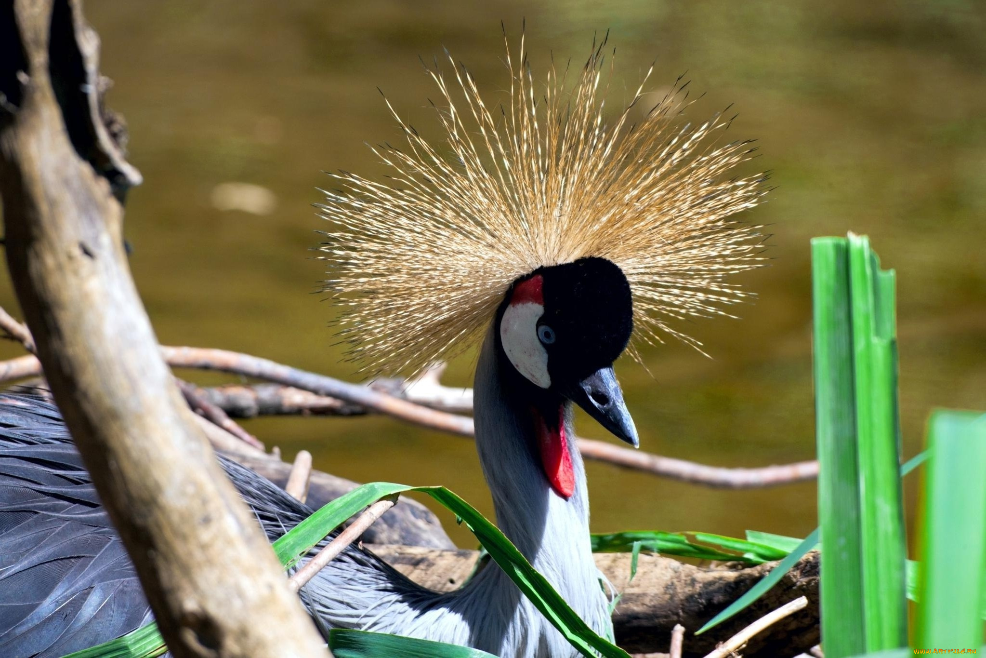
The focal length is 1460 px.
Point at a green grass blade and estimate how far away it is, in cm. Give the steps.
Position in the image: (878, 450)
Edges: (864, 237), (887, 648)
Size in the image = √((887 − 864)² + (648 − 237)²) = 412 px
Real size ≈ 18.0 cm
Depth = focal length × real size / size in the image = 1460 × 18.0 / 412 = 63.8 cm
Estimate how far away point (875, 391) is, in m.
0.643
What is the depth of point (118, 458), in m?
0.591
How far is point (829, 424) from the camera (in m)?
0.642
